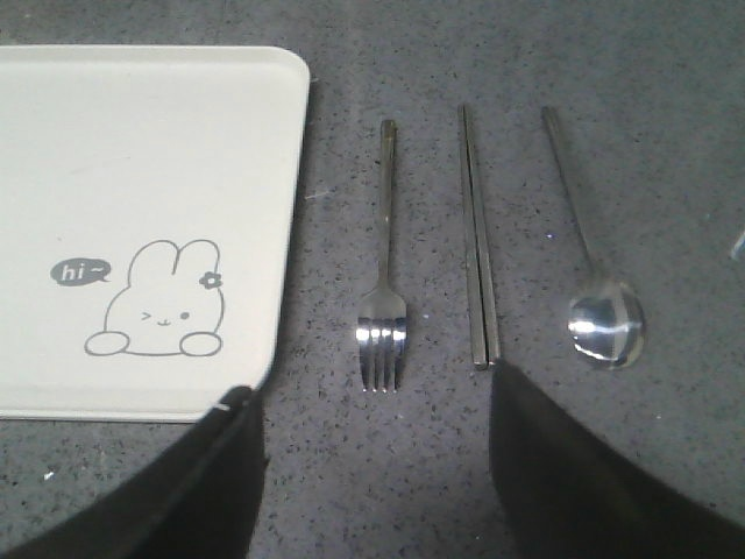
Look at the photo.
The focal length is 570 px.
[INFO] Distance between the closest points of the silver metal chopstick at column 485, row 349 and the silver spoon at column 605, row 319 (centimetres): 4
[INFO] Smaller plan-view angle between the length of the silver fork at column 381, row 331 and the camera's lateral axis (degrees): 88
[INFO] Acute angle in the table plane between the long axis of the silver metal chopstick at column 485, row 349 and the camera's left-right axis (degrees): 88
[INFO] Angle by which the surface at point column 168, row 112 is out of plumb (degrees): 89
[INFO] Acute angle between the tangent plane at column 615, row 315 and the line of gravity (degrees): 90
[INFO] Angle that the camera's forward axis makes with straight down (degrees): 33
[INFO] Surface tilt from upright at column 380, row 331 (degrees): 86
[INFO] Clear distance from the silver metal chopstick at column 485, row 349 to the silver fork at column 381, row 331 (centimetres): 3
